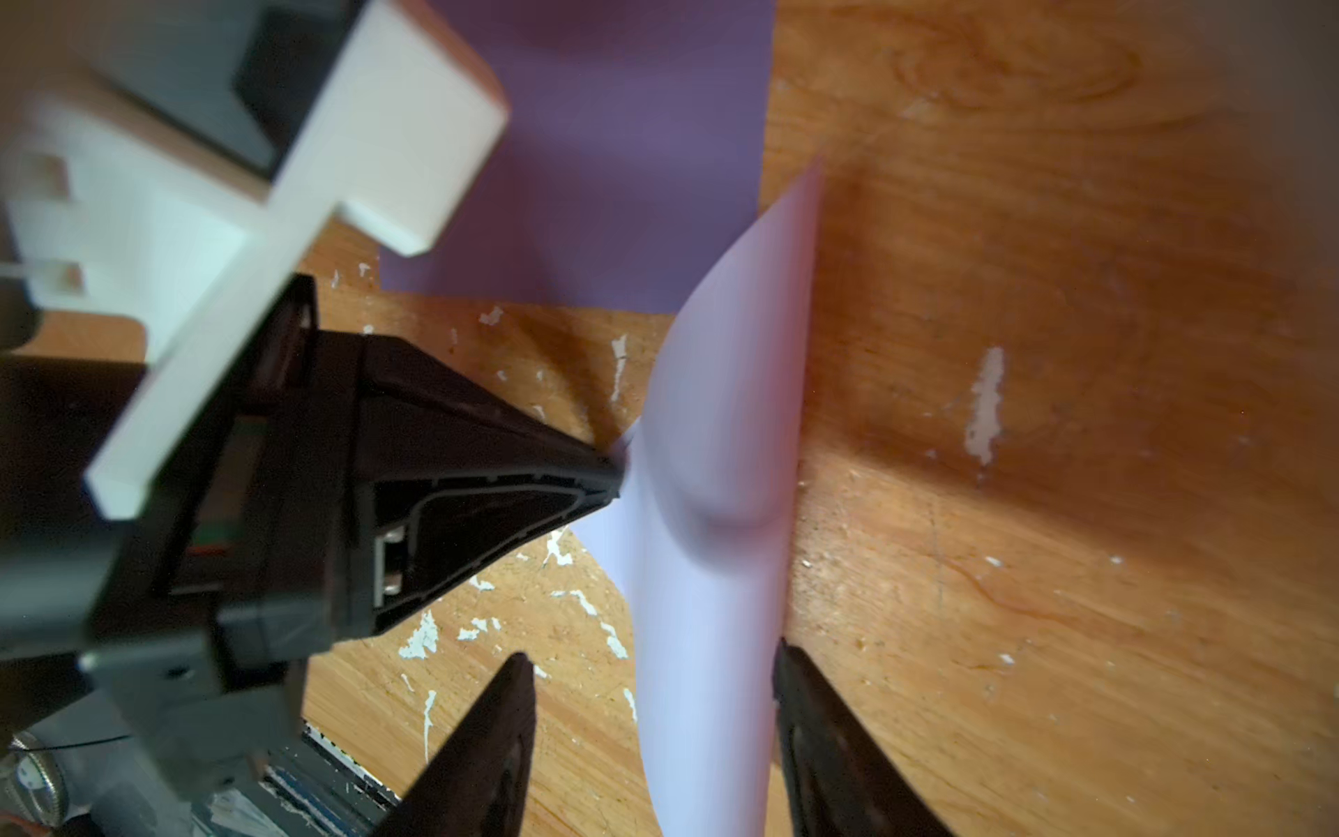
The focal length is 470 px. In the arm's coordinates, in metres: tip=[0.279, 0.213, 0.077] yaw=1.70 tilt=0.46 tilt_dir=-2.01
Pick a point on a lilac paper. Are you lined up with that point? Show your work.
Lilac paper: at (611, 199)
Going straight down, the gripper lands at: (734, 533)
Error right in the picture: about -0.042 m
Error up in the picture: about 0.097 m
Picture right, in the arm's axes = (cos(yaw), sin(yaw)) = (cos(1.70), sin(1.70)) = (-0.129, 0.992)
Picture up, in the arm's axes = (-sin(yaw), cos(yaw)) = (-0.992, -0.129)
Move = error right * picture right + error up * picture up = -0.042 * (-0.129, 0.992) + 0.097 * (-0.992, -0.129) = (-0.091, -0.054) m
New position = tip + move = (0.279, 0.213) + (-0.091, -0.054) = (0.188, 0.159) m
Length of the move = sqrt((-0.091)^2 + (-0.054)^2) = 0.106 m
Lined up (within 0.02 m)? 0.106 >= 0.02, so no
